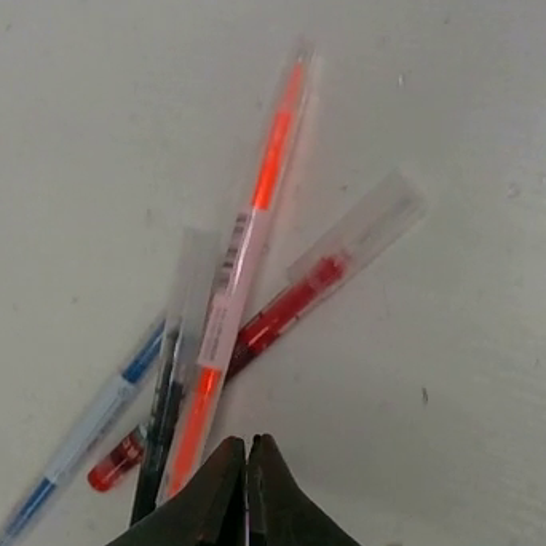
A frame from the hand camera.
Input: After turning the printed photo 360 degrees, which side of the orange pen at column 253, row 227 is the blue pen at column 120, row 387 on, left or right?
Output: left
Input: To separate the orange pen at column 253, row 227 from the blue pen at column 120, row 387 by inserting the gripper between them, on which side of the blue pen at column 120, row 387 does it enter in the image, right or left?
Output: right
